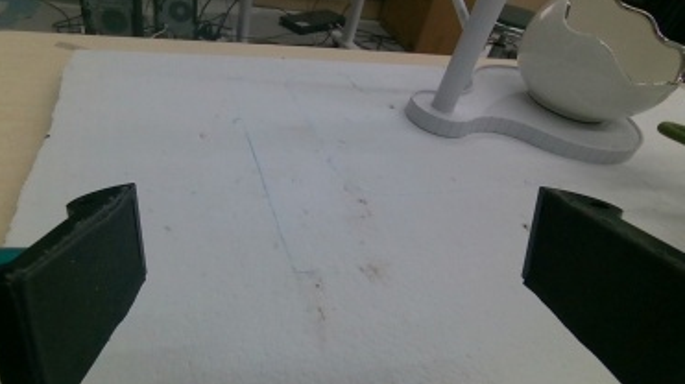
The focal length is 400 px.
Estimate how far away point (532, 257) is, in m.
0.092
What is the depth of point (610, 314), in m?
0.072
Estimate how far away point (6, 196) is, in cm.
23.8
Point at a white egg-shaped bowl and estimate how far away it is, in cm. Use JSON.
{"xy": [602, 65], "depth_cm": 33.1}
